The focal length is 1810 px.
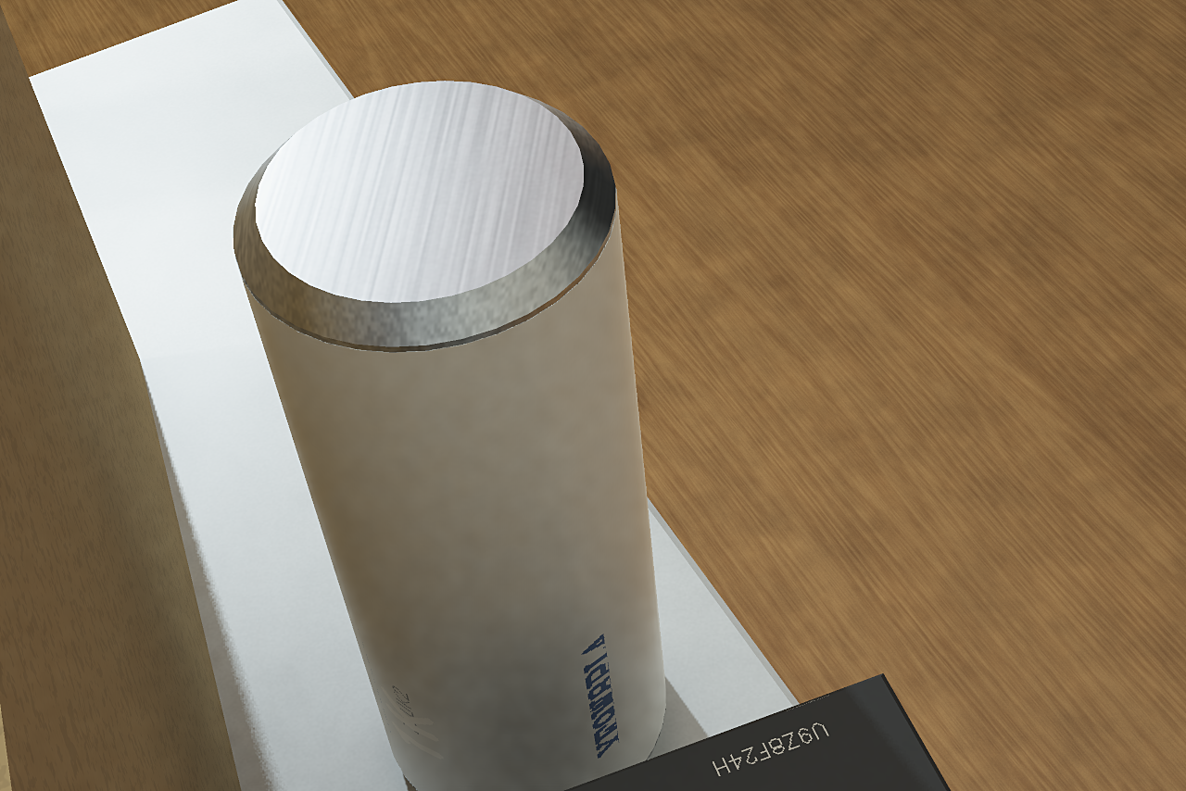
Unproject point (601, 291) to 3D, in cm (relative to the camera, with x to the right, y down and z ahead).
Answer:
(0.1, -1.4, 24.5)

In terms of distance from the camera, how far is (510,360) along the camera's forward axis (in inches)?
9.36

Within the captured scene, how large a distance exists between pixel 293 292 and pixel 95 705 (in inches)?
2.42

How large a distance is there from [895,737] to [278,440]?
0.613ft

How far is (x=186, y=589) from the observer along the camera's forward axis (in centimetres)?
35.6

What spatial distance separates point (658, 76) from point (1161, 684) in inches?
31.51

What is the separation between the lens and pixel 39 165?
0.325 m

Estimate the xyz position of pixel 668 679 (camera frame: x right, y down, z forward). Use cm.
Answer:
(1.4, 5.5, 34.8)

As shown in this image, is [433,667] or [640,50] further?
[640,50]

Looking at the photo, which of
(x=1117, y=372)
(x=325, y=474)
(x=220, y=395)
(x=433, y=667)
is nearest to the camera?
(x=325, y=474)

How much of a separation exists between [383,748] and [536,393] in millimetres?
124

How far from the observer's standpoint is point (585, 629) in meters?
0.288

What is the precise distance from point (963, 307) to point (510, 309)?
53.25 inches

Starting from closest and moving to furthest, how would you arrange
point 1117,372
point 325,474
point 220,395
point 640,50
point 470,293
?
point 470,293 < point 325,474 < point 220,395 < point 1117,372 < point 640,50

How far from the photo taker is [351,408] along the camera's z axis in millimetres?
244

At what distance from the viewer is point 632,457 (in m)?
0.277

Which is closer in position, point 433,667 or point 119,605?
point 119,605

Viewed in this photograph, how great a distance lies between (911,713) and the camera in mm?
1284

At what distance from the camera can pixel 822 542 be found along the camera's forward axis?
1.391 m

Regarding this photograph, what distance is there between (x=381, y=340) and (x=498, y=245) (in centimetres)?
2.0

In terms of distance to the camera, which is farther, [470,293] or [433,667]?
[433,667]

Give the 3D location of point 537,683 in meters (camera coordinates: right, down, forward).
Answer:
(-0.009, 0.046, 0.292)

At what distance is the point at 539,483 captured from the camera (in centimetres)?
25.8
